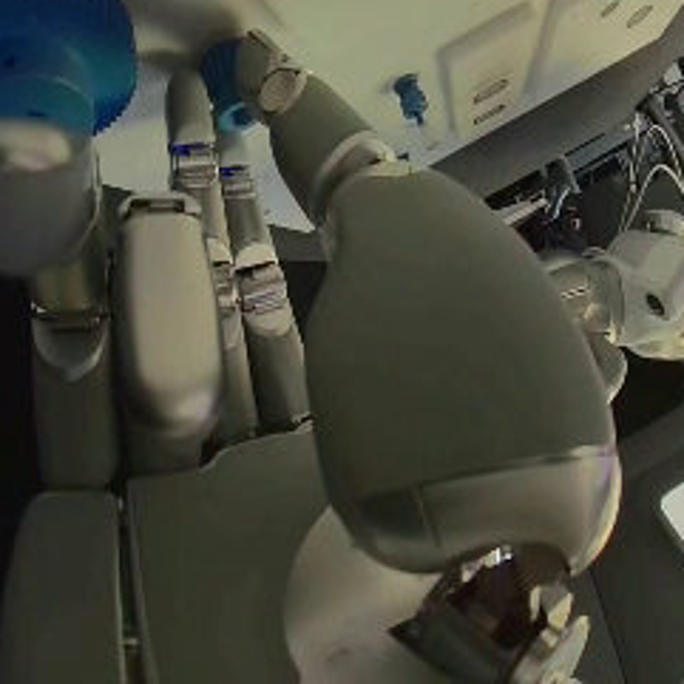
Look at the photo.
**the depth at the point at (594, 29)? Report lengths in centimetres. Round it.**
17 centimetres.

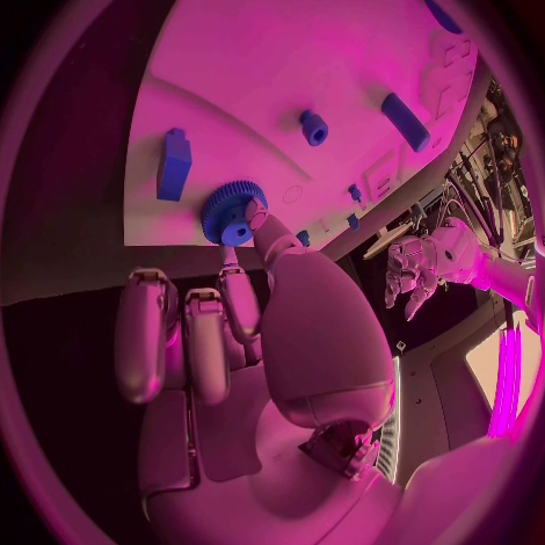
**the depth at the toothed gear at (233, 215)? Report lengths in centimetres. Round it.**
11 centimetres.

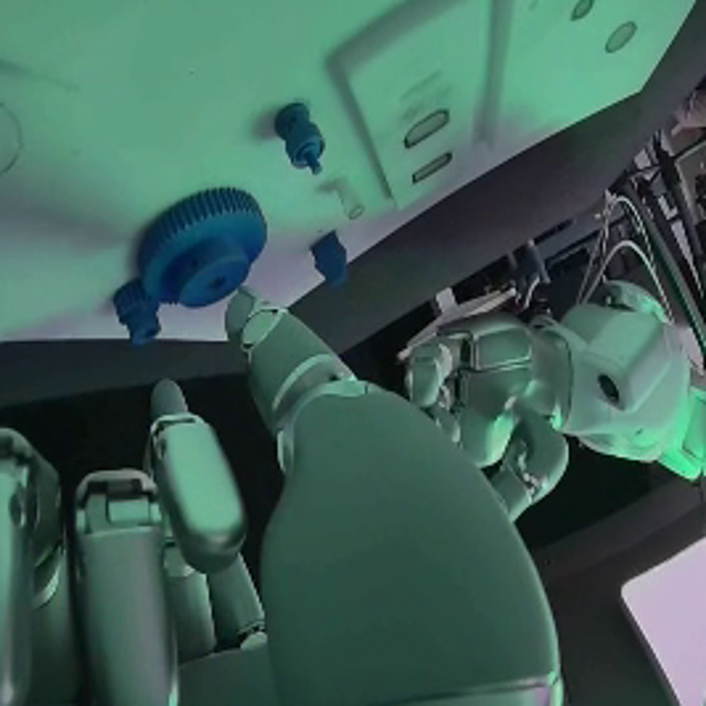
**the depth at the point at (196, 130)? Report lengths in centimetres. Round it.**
10 centimetres.

